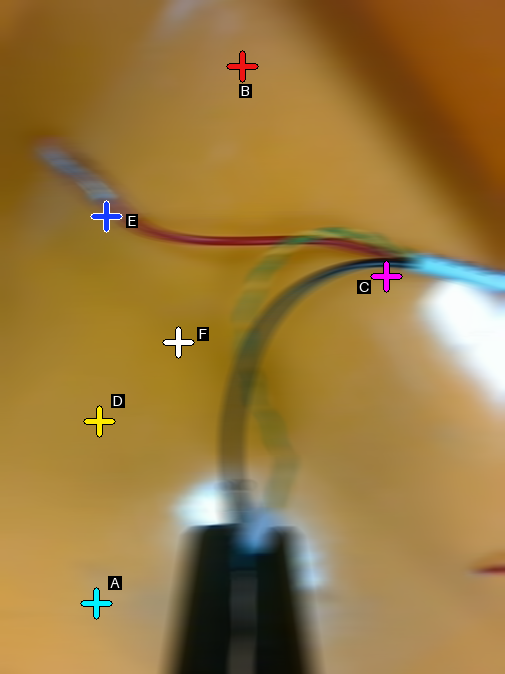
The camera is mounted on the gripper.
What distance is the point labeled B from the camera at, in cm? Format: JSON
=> {"result_cm": 8.6}
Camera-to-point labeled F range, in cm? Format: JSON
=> {"result_cm": 10.8}
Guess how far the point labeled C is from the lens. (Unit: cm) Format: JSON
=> {"result_cm": 10.0}
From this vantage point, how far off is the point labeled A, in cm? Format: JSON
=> {"result_cm": 14.3}
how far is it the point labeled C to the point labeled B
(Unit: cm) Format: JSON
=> {"result_cm": 5.6}
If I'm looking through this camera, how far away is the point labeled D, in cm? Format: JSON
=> {"result_cm": 11.7}
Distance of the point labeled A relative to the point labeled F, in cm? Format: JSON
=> {"result_cm": 10.4}
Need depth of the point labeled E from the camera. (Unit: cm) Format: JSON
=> {"result_cm": 9.7}
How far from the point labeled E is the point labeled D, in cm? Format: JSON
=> {"result_cm": 5.6}
